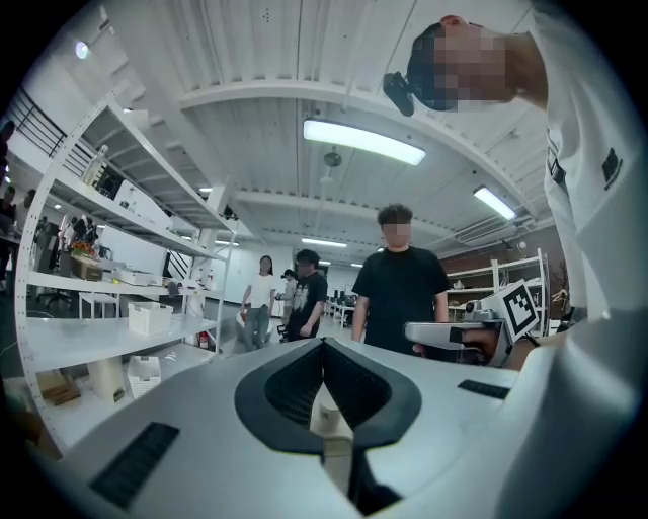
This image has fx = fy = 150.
In this image, the surface at x=343, y=220 is behind the surface at x=232, y=202 by roughly 0.8 meters.
The distance from the camera to the surface at x=212, y=153 comes out to 1.7 meters.
Looking at the surface at x=450, y=250 and the surface at x=340, y=186, the camera sits closer to the surface at x=340, y=186.
Of the surface at x=460, y=240 and the surface at x=218, y=258, the one farther from the camera is the surface at x=460, y=240.
